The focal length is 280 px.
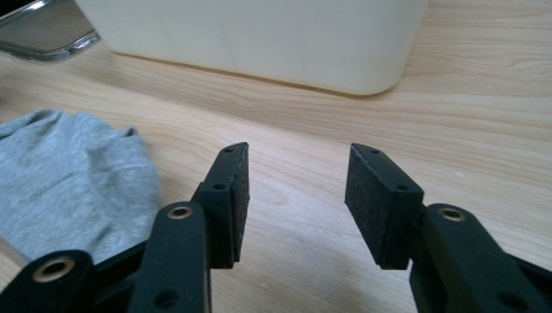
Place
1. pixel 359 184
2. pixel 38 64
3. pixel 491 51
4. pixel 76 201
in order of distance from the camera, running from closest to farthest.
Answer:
pixel 359 184
pixel 76 201
pixel 491 51
pixel 38 64

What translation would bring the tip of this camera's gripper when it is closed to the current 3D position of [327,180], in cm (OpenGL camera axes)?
(1.8, -0.6, -3.5)

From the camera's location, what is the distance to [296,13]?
15.5 centimetres

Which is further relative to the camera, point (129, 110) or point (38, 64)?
point (38, 64)

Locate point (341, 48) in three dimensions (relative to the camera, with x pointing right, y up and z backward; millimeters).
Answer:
(37, 61, -159)

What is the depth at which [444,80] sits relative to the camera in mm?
185

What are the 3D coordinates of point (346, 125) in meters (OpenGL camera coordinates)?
(0.043, 0.018, -0.170)

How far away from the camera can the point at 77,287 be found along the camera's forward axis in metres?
0.051

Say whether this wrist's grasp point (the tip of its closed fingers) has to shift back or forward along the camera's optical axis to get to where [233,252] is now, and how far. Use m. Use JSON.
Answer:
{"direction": "back", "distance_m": 0.035}

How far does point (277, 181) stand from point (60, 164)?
12.8cm

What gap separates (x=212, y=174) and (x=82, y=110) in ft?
0.660

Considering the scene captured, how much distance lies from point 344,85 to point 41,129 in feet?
0.658

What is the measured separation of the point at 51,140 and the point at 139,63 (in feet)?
0.366

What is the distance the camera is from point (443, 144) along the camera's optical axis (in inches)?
5.96

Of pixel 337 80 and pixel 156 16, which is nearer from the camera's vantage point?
pixel 337 80

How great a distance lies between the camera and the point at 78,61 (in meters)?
0.280

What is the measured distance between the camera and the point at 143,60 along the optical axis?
0.261 metres

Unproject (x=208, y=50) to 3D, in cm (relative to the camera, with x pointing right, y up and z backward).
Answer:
(-4.9, 7.9, -21.0)

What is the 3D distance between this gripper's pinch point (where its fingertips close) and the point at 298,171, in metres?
0.041

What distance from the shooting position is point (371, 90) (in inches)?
6.93

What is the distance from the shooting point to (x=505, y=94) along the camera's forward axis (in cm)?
16.9

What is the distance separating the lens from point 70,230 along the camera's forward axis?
13.6cm

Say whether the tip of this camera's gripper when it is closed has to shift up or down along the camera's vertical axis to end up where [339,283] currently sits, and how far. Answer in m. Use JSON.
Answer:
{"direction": "down", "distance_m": 0.045}

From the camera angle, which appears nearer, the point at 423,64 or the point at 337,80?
the point at 337,80

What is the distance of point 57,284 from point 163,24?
0.205 m

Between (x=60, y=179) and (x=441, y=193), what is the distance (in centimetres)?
19.8

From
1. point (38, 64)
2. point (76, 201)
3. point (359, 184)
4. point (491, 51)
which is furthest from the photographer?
point (38, 64)
